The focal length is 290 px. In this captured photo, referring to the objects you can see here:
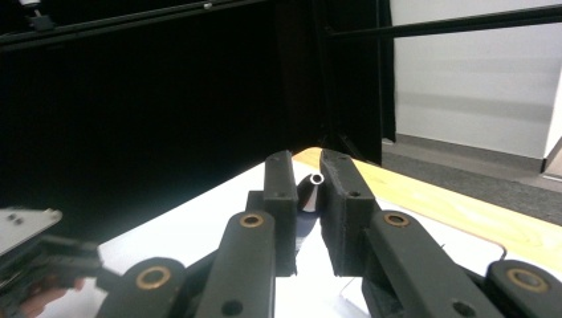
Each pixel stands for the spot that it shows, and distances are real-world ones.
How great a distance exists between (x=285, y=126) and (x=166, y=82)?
0.619 metres

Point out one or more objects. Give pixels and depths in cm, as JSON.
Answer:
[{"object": "dark pen", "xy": [312, 190], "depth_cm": 9.4}, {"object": "wooden edge strip", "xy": [430, 199], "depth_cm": 44.4}, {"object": "light wall", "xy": [479, 73], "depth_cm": 135.4}]

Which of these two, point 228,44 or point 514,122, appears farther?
point 514,122

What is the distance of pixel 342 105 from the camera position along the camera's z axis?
1.443 metres

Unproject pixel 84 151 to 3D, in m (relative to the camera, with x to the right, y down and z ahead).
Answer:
(-0.677, -0.027, 0.988)

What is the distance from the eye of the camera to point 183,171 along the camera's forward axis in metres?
1.218

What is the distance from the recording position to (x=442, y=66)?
1475mm

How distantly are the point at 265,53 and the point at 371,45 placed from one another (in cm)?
46.3

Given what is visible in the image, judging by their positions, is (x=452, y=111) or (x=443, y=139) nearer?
(x=452, y=111)

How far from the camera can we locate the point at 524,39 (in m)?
1.173

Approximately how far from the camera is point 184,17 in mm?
1073

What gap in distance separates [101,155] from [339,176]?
1.142 m

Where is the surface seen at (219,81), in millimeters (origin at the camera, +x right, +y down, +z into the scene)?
(-256, -331, 1217)

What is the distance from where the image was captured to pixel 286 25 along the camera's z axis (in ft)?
4.341

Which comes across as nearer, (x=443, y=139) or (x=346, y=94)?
(x=346, y=94)

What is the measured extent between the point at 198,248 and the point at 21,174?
2.780ft

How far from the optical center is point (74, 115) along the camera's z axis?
0.945 m

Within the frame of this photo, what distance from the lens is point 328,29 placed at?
4.342 ft
